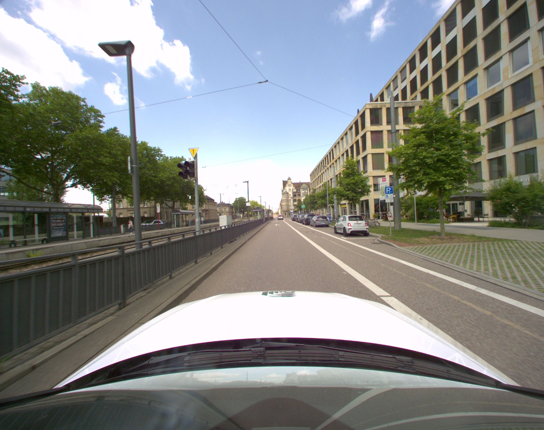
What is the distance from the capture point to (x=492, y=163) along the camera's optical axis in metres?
25.0

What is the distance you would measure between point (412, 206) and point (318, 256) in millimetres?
22994

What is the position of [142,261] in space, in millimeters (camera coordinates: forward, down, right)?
(3677, 859, -2406)

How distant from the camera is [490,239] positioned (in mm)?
9655

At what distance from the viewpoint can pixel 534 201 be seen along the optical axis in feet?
40.1

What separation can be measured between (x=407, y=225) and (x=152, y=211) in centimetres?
6250

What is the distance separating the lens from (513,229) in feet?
41.4

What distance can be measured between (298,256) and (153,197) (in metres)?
54.4

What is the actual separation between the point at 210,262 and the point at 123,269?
10.1 ft

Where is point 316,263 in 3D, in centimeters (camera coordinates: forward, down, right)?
(641, 154, 129)

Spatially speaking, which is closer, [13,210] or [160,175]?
[13,210]

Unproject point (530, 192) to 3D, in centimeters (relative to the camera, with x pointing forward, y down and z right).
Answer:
(1234, -129, 1546)

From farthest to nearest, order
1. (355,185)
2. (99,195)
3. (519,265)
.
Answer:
1. (99,195)
2. (355,185)
3. (519,265)

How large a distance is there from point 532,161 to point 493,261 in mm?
26229

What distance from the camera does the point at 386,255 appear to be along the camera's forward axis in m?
7.47

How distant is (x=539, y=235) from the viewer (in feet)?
32.4

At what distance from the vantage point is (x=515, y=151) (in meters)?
22.3

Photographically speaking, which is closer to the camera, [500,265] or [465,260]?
[500,265]

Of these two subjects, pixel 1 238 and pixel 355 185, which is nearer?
pixel 1 238

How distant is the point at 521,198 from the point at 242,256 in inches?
687

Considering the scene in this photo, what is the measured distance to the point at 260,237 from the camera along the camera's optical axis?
14518 mm

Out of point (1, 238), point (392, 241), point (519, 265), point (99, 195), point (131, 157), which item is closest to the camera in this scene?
point (131, 157)

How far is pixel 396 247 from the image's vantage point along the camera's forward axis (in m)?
9.18
